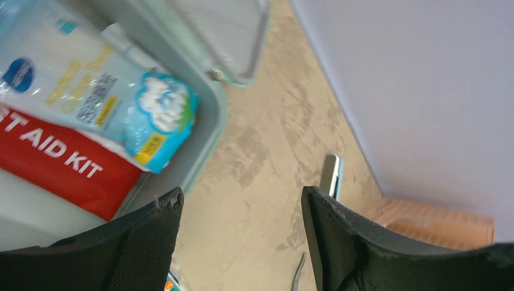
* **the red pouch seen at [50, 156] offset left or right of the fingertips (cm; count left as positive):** 16
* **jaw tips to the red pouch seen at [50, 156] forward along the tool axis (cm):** 6
